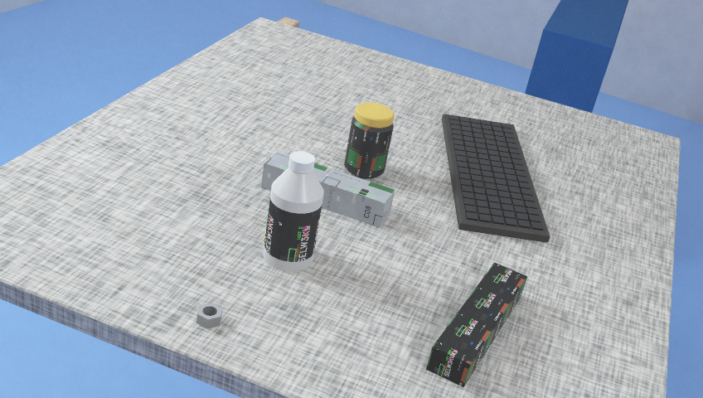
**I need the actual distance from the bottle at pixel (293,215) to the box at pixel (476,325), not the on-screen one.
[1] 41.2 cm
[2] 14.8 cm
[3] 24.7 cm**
[3] 24.7 cm

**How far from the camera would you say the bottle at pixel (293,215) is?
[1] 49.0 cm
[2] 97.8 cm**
[2] 97.8 cm

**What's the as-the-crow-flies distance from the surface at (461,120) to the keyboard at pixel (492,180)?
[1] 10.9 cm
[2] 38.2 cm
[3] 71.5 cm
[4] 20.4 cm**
[4] 20.4 cm

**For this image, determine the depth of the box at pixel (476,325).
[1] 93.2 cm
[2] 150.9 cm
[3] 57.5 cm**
[1] 93.2 cm

